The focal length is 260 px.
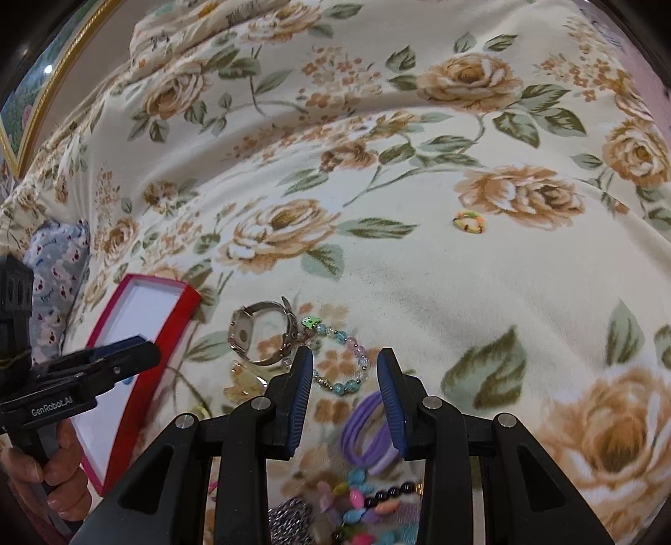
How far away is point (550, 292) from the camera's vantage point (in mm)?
144

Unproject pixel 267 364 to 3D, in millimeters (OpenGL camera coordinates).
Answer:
(-58, -61, -193)

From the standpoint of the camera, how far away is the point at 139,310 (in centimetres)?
29.9

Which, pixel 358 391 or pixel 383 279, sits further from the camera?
pixel 383 279

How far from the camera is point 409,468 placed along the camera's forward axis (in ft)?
0.382

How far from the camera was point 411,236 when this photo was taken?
8.67 inches

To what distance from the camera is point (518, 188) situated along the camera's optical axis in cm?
21.6

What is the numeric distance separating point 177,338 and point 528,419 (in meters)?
0.321

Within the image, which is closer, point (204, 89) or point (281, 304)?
point (281, 304)

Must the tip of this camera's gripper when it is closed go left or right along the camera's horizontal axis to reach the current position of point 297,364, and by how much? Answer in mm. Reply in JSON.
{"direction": "left", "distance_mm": 19}

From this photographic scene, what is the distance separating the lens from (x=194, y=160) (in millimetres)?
430

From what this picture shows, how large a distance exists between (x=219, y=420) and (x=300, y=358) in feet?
0.155

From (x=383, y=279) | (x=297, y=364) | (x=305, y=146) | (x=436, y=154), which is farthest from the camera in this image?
(x=305, y=146)

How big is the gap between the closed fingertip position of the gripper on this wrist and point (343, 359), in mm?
48

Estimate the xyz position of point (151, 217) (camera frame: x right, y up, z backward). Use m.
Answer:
(-0.448, 0.166, -0.474)

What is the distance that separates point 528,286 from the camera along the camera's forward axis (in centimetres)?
15.4

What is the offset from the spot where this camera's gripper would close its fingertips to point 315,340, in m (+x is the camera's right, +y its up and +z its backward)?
(-0.020, -0.003, -0.062)

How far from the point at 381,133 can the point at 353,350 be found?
1.109 ft

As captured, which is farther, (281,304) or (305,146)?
(305,146)

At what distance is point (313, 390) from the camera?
16.8 cm

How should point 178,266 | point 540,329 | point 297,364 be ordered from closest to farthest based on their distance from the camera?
point 297,364 < point 540,329 < point 178,266

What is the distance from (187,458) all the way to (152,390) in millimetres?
231

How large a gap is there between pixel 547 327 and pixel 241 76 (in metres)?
0.581

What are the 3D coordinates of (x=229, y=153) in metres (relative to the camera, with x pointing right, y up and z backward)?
(-0.222, 0.268, -0.431)

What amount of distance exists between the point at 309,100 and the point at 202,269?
338 mm

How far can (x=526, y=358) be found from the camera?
0.418 ft

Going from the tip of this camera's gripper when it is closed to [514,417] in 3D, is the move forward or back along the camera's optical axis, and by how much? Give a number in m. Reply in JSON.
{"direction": "back", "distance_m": 0.066}
